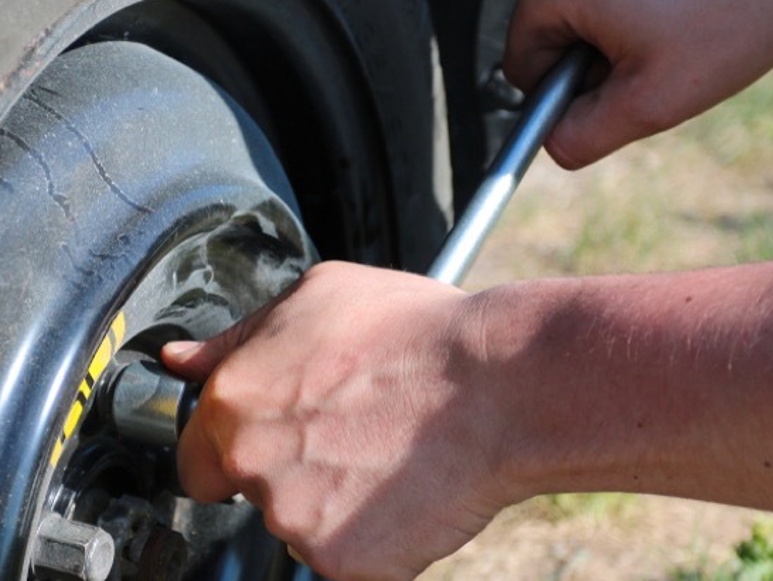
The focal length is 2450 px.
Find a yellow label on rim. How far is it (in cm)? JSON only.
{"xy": [89, 383], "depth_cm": 84.1}
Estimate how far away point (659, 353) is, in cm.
80.3
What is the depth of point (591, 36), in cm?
104.3
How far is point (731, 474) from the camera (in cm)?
80.5
